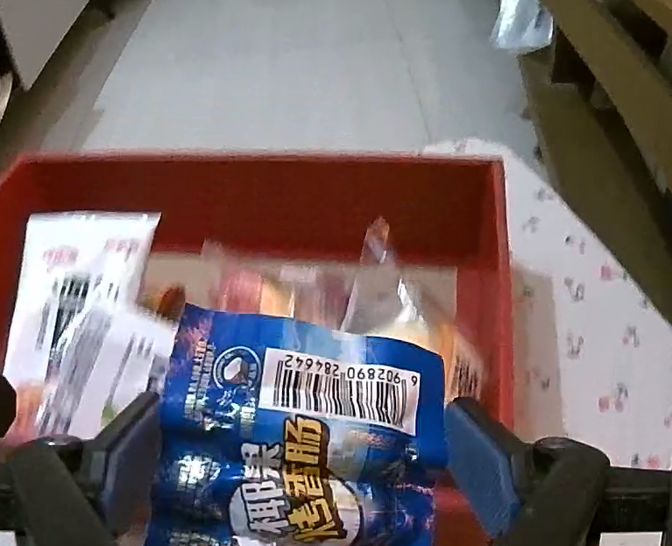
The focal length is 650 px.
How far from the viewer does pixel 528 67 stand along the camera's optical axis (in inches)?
32.47

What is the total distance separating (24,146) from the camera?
1.039 m

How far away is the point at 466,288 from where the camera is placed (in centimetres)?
34.7

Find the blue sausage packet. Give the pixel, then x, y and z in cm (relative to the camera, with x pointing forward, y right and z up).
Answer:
(297, 453), at (12.6, -0.7, -3.6)

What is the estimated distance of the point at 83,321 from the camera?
26.8cm

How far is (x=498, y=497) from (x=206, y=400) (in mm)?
60

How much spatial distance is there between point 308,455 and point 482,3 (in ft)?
4.470

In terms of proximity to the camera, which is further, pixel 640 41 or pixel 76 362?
pixel 640 41

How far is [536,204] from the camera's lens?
398 mm

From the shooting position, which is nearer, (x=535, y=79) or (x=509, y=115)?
(x=535, y=79)

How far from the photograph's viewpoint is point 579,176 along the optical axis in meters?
0.654

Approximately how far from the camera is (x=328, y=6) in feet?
4.396

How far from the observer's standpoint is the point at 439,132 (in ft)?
3.129

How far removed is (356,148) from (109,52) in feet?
2.249

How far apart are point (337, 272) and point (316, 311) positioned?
4.02 inches

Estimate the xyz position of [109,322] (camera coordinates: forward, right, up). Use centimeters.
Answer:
(27.1, -9.8, -2.2)

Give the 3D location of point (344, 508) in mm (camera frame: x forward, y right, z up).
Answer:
(124, 2, -47)

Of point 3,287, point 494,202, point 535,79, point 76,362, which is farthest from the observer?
point 535,79
